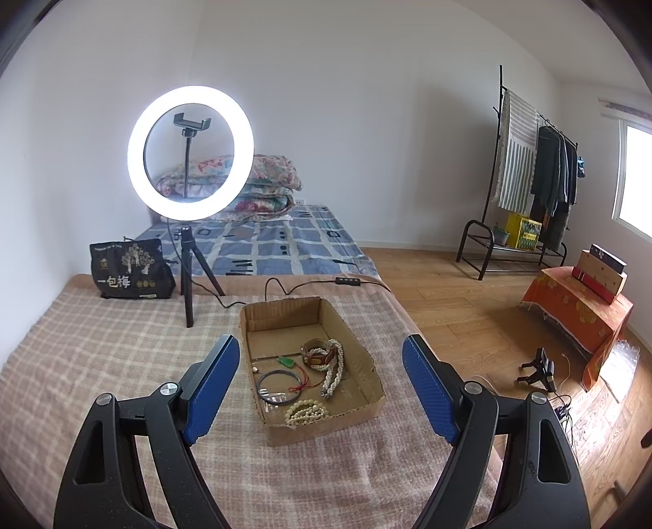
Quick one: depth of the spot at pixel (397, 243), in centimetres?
193.9 cm or so.
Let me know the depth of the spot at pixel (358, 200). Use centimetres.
It's 173.5 cm away.
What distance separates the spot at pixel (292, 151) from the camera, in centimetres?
Maybe 151.7 cm.
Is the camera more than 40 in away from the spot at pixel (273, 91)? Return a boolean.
true
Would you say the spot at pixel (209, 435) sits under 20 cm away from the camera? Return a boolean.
false
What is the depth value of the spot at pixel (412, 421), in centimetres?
That's 30.7 cm.
